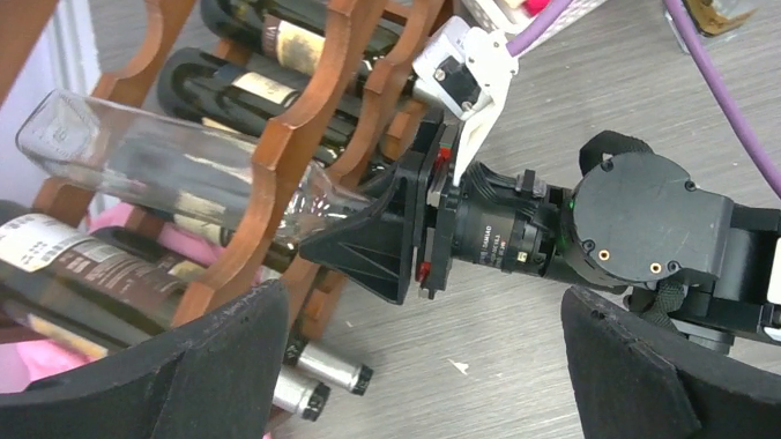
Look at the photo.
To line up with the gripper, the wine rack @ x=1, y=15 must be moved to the right in this image.
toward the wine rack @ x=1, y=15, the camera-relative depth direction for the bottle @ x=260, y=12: closer
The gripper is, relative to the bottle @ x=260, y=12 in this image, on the right.
